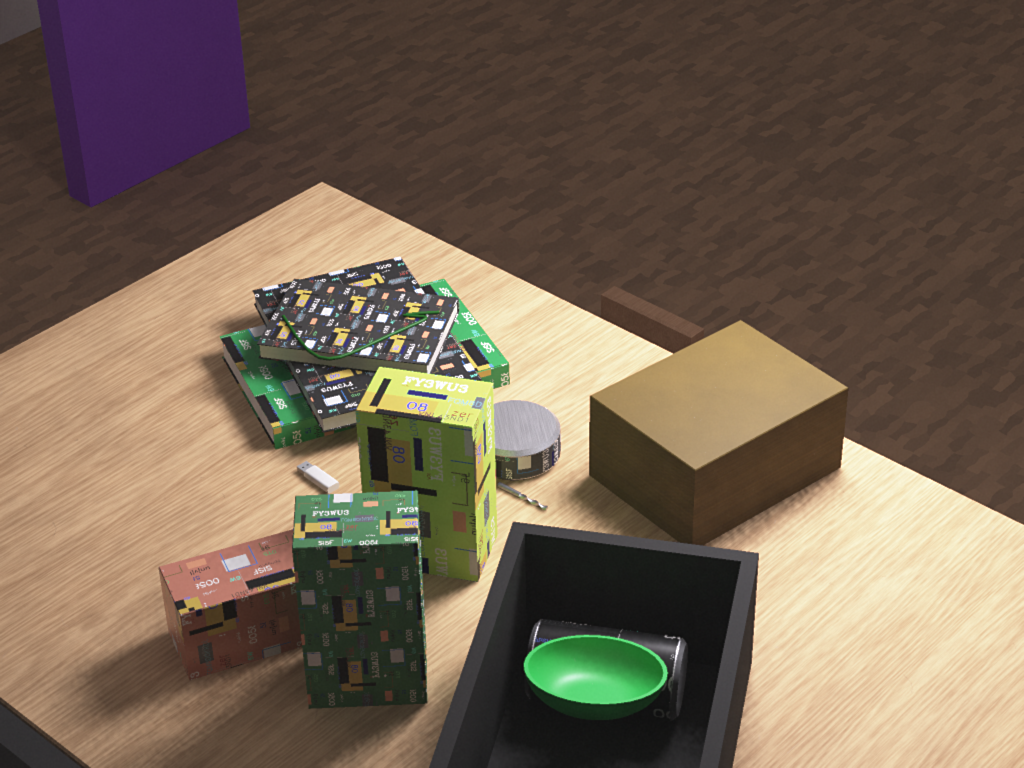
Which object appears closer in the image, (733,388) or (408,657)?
(408,657)

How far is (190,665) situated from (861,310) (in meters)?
2.168

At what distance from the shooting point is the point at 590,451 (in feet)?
6.328

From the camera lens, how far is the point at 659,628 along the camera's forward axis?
5.668ft

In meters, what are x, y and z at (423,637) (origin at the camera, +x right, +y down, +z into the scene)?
(-0.070, 0.200, 1.670)

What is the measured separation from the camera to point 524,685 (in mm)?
1725

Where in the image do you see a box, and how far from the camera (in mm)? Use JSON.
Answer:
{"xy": [360, 598], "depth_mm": 1643}

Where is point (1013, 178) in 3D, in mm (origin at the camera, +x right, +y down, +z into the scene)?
(957, -392, 4032)

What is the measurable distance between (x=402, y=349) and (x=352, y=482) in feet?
0.479

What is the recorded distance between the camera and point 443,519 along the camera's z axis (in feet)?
5.902

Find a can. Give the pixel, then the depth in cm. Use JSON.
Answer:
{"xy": [525, 439], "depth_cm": 193.6}

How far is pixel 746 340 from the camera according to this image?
77.03 inches

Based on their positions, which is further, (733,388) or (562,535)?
(733,388)

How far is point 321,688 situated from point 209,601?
0.378 feet

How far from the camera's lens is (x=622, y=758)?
1.657 m

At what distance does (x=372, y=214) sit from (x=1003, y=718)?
95.3 cm

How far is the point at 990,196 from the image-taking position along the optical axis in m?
3.981

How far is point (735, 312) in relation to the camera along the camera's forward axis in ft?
12.092

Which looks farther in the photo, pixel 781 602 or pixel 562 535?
pixel 781 602
